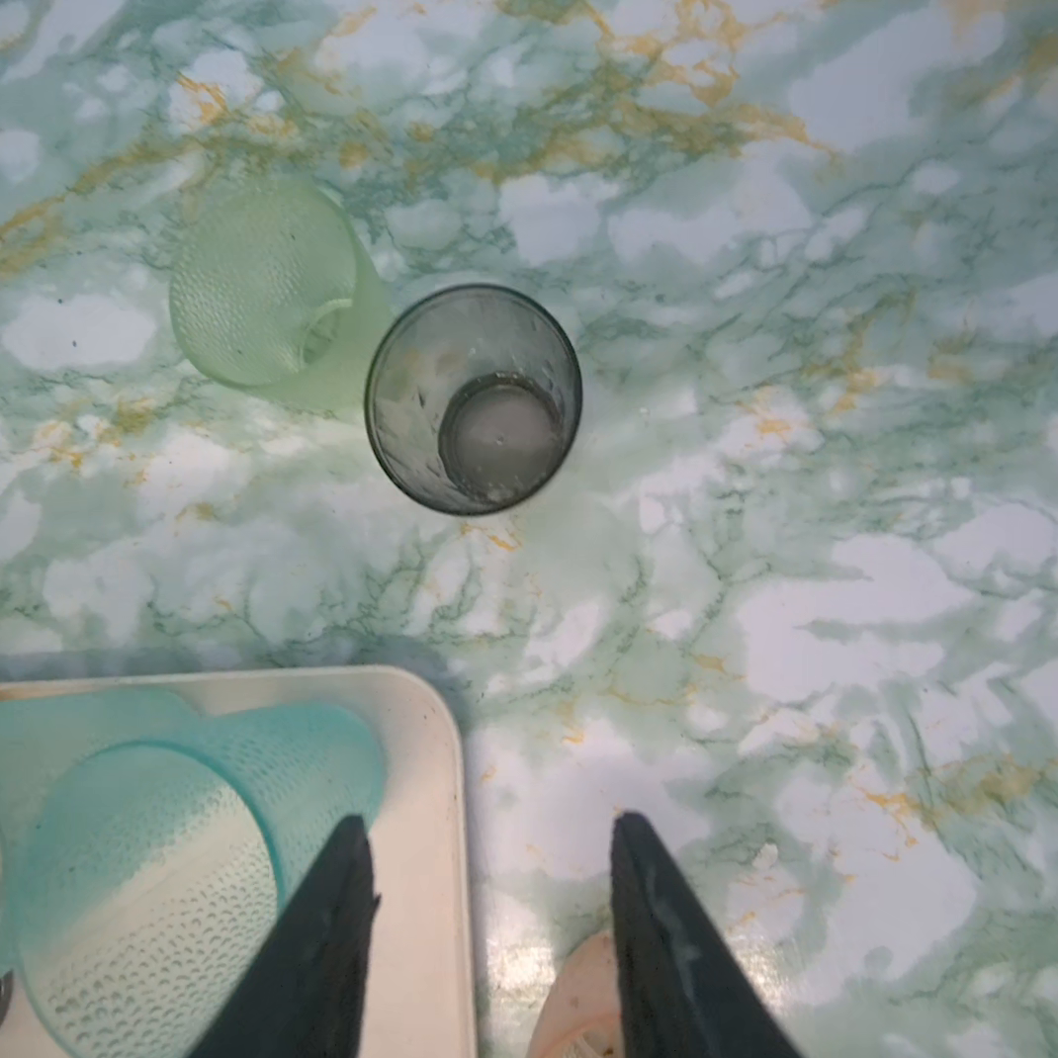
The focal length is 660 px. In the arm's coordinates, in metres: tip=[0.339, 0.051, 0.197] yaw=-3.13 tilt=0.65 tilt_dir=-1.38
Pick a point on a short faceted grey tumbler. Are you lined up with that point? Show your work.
Short faceted grey tumbler: pixel (471, 403)
Spot straight below the gripper: (532, 688)
Offset right in the image ≈ -0.027 m
Offset up in the image ≈ 0.114 m
Image right, in the arm's axes = (cos(yaw), sin(yaw)) = (cos(-3.13), sin(-3.13)) = (-1.000, -0.012)
Image up, in the arm's axes = (-sin(yaw), cos(yaw)) = (0.012, -1.000)
Move = offset right × image right + offset up × image up = -0.027 × (-1.000, -0.012) + 0.114 × (0.012, -1.000) = (0.028, -0.114) m
Target = tip + move = (0.339, 0.051) + (0.028, -0.114) = (0.367, -0.063) m
Distance to move = √(0.028² + (-0.114)²) = 0.117 m
Lined up (within 0.02 m)? 0.117 ≥ 0.02, so no
